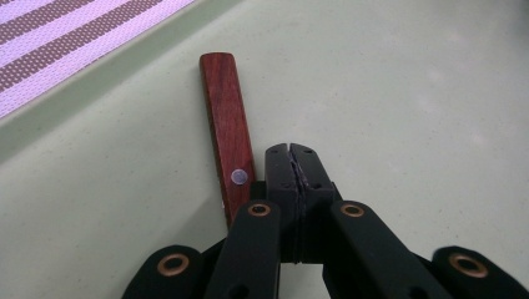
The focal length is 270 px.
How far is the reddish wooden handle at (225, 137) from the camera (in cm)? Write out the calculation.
True size ≈ 1.6 cm
Edges: (212, 140), (249, 134)
Size in pixels = √((249 − 212)² + (140 − 134)²) = 37 px
Distance from the camera = focal length × true size / size in pixels = 270 × 1.6 / 37 = 11.7 cm
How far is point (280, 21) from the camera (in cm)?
15.8
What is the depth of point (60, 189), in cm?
10.0
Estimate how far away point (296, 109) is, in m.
0.13
